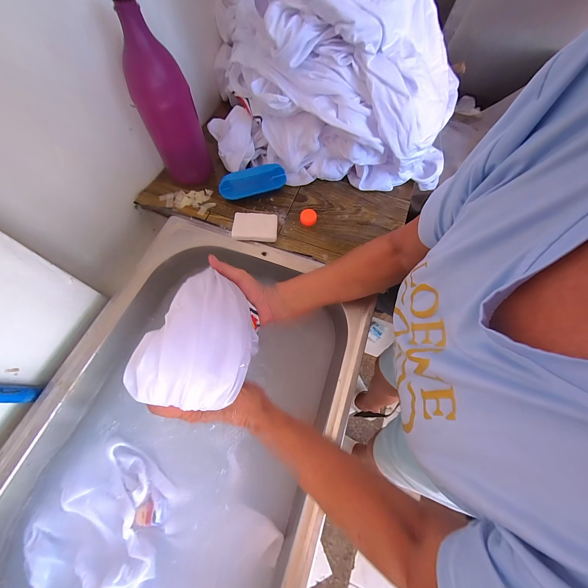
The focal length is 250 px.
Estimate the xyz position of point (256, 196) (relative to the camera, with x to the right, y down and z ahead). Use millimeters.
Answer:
(-74, -190, 491)

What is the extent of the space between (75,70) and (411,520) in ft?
2.467

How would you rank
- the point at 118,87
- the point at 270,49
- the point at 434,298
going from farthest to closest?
the point at 118,87 > the point at 270,49 > the point at 434,298

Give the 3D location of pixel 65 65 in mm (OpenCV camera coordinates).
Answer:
(-351, -351, 386)

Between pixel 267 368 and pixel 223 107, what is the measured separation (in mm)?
645

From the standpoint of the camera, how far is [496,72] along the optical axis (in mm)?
878

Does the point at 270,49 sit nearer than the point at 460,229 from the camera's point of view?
No

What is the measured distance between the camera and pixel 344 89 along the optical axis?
0.376 meters

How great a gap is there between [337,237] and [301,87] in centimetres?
24.0

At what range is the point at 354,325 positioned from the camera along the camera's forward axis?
40.3 centimetres

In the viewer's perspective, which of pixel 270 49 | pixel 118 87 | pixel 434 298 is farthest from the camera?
pixel 118 87

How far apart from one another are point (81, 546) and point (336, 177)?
0.693 meters

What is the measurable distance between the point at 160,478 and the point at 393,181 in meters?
0.651

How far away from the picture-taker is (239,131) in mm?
485

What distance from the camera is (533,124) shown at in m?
0.157

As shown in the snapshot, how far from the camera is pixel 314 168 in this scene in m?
0.485

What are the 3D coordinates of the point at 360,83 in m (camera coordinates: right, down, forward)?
(0.099, -0.313, 0.373)

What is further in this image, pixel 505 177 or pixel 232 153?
pixel 232 153

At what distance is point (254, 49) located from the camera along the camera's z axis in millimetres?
412

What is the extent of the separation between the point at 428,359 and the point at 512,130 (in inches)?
6.78

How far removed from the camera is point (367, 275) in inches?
14.74

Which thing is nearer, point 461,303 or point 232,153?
point 461,303

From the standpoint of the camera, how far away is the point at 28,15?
1.099ft
